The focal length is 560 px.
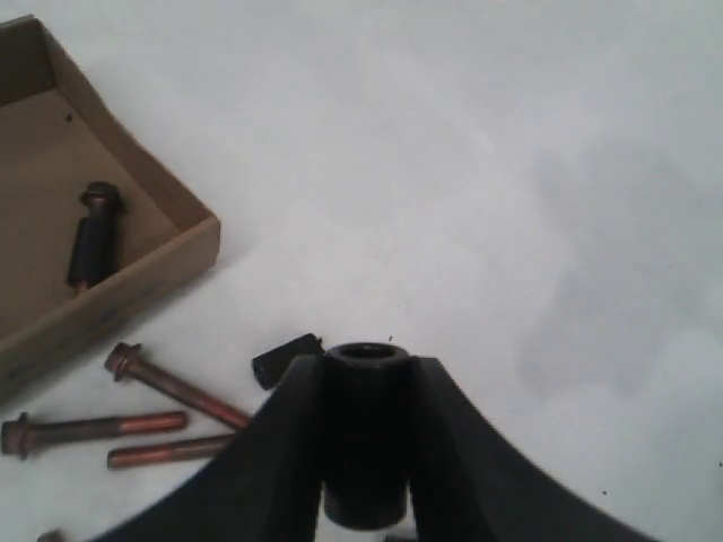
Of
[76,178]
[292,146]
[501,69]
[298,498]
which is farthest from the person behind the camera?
[501,69]

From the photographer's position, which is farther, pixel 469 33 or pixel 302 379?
pixel 469 33

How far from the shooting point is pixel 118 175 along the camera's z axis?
0.314 m

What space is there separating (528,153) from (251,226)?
22.1 centimetres

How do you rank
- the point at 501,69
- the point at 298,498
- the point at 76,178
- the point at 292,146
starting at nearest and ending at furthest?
the point at 298,498
the point at 76,178
the point at 292,146
the point at 501,69

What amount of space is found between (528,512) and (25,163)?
318mm

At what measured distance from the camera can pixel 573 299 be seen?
1.225ft

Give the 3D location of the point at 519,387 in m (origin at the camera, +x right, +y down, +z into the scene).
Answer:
(0.093, 0.084, 0.333)

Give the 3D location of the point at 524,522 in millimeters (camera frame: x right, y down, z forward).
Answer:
(18, 31, 63)

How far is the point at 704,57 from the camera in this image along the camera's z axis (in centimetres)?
55.3

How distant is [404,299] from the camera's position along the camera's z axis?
335mm

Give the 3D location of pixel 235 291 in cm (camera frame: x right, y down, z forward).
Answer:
(-7.0, 2.5, 30.6)

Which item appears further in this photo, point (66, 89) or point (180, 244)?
point (66, 89)

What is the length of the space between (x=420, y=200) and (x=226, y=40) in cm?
17.1

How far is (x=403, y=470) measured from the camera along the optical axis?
11.1 cm

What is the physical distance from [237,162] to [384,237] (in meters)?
0.102

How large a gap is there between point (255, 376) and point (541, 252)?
0.693 feet

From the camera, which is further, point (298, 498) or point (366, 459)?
point (366, 459)

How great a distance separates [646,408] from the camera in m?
0.353

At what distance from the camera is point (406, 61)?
16.73 inches

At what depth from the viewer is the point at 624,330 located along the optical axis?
14.74 inches

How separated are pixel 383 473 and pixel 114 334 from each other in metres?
0.212

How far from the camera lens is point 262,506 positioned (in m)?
0.066
